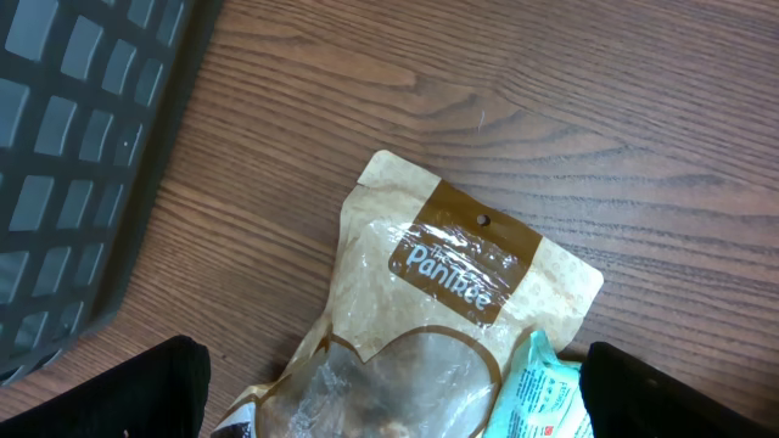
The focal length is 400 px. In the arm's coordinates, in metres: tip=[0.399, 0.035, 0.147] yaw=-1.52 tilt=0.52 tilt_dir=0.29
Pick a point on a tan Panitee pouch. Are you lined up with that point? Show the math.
Tan Panitee pouch: at (453, 280)
Going straight down, the gripper lands at: (419, 290)
Error right in the image ≈ 0.019 m
Error up in the image ≈ 0.005 m
Image right, in the arm's axes = (cos(yaw), sin(yaw)) = (cos(-1.52), sin(-1.52)) = (0.051, -0.999)
Image up, in the arm's axes = (-sin(yaw), cos(yaw)) = (0.999, 0.051)
Move = error right × image right + error up × image up = 0.019 × (0.051, -0.999) + 0.005 × (0.999, 0.051) = (0.006, -0.019) m
Target = tip + move = (0.399, 0.035) + (0.006, -0.019) = (0.405, 0.016) m
Length of the move = √(0.006² + (-0.019)²) = 0.01992 m
Lined up (within 0.02 m)? 0.01992 < 0.02, so yes
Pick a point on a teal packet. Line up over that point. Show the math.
Teal packet: at (539, 409)
Going straight down, the gripper lands at: (419, 290)
Error right in the image ≈ 0.064 m
Error up in the image ≈ -0.059 m
Image right, in the arm's axes = (cos(yaw), sin(yaw)) = (cos(-1.52), sin(-1.52)) = (0.051, -0.999)
Image up, in the arm's axes = (-sin(yaw), cos(yaw)) = (0.999, 0.051)
Move = error right × image right + error up × image up = 0.064 × (0.051, -0.999) + (-0.059) × (0.999, 0.051) = (-0.056, -0.067) m
Target = tip + move = (0.399, 0.035) + (-0.056, -0.067) = (0.343, -0.032) m
Length of the move = √((-0.056)² + (-0.067)²) = 0.087 m
Lined up before the move (within 0.02 m)? 0.087 ≥ 0.02, so no
